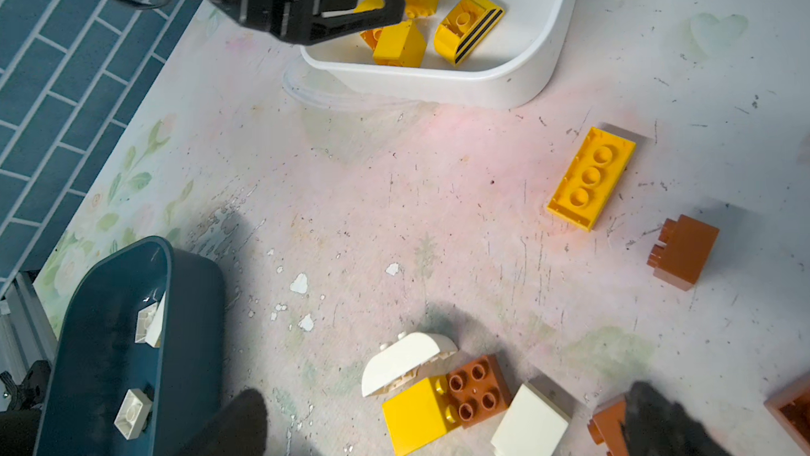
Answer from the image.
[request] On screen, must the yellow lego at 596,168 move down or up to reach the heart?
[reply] Up
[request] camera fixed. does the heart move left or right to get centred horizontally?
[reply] Left
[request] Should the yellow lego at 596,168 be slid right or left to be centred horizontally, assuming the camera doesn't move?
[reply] Left
